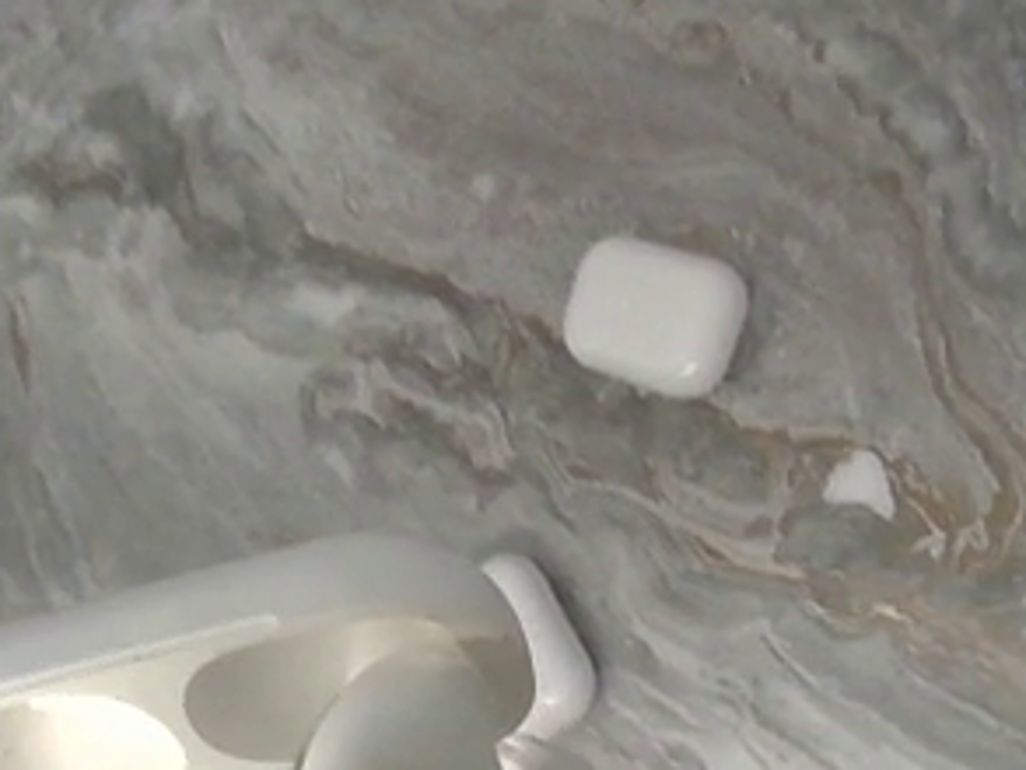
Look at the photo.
<question>Verify: width of the closed white case at x=656, y=316 > 9 cm?
(A) No (B) Yes</question>
<answer>A</answer>
<question>What distance separates the closed white case at x=656, y=316 from the camera?
(A) 12 cm (B) 22 cm (C) 81 cm (D) 42 cm</question>
<answer>D</answer>
